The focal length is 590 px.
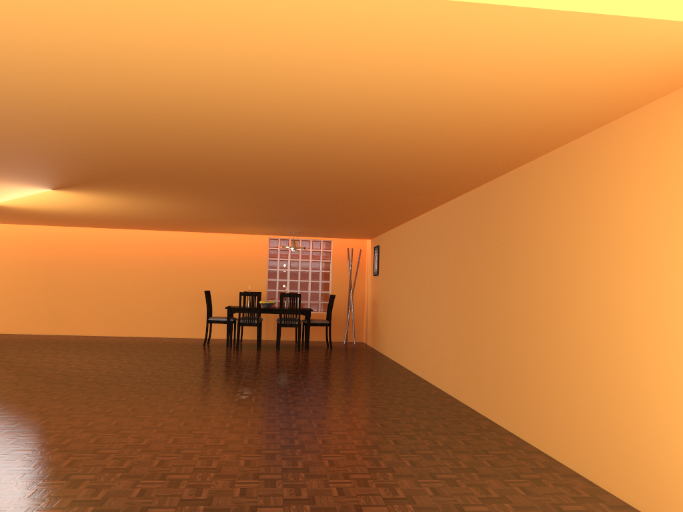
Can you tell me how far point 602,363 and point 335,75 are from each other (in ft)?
5.93

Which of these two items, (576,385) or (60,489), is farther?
(576,385)

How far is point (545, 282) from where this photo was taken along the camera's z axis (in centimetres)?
341

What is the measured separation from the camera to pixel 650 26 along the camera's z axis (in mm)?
1803

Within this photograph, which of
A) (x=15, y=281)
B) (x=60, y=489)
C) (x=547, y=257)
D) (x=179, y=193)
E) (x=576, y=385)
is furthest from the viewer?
(x=15, y=281)

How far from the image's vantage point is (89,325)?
31.3 ft

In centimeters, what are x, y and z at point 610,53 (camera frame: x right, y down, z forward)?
(92, -69, 201)

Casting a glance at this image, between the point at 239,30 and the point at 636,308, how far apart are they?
197 cm

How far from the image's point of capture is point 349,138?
10.7 feet

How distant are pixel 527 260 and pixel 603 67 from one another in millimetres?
1703

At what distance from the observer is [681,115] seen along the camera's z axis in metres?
2.31

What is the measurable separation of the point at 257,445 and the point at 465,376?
206 centimetres

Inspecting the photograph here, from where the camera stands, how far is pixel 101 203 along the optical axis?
6333 mm

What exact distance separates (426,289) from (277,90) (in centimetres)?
387

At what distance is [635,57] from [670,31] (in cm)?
20

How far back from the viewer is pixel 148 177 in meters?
4.68

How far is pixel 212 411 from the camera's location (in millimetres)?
4152

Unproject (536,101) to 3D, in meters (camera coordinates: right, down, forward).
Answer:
(0.84, -0.66, 2.54)

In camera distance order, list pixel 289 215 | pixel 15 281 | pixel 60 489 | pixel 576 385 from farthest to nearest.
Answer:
pixel 15 281 → pixel 289 215 → pixel 576 385 → pixel 60 489

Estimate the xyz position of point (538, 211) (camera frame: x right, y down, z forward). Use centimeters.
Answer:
(118, -27, 354)

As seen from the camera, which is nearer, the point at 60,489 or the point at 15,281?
the point at 60,489

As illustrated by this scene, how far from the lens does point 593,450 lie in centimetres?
283

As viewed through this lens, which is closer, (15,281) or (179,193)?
(179,193)
